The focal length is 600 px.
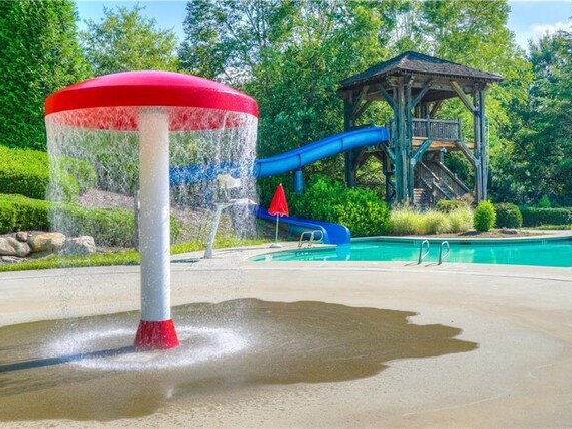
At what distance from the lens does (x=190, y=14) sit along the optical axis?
3530cm

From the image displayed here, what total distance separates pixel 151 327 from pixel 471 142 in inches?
1116

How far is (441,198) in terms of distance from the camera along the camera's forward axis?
27601mm

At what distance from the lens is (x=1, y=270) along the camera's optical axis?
525 inches

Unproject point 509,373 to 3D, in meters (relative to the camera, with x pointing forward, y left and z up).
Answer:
(5.34, -2.00, -1.42)

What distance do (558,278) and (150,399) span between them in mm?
8417

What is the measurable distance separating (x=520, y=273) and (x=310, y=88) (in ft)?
63.7

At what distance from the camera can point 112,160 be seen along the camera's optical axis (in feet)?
70.0

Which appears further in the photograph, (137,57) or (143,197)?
(137,57)

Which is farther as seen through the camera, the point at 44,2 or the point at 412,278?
the point at 44,2

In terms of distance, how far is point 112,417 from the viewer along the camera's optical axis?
14.4 feet

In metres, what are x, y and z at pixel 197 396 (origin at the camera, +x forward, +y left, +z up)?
(4.84, 0.72, -1.48)

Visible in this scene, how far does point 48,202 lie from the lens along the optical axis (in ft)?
54.8

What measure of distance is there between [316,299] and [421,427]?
5.46m

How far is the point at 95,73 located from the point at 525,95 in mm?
26751

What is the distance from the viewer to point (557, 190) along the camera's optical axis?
34790mm

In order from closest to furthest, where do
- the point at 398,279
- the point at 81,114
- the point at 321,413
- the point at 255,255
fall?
1. the point at 321,413
2. the point at 81,114
3. the point at 398,279
4. the point at 255,255

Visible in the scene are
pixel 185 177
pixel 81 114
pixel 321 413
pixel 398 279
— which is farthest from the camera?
pixel 185 177

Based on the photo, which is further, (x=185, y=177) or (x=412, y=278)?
(x=185, y=177)

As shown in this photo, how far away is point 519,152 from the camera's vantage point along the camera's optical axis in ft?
119

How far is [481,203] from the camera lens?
22.6 m

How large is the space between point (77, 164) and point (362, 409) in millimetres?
17232

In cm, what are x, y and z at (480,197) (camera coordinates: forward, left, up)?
(2736, -896, 76)
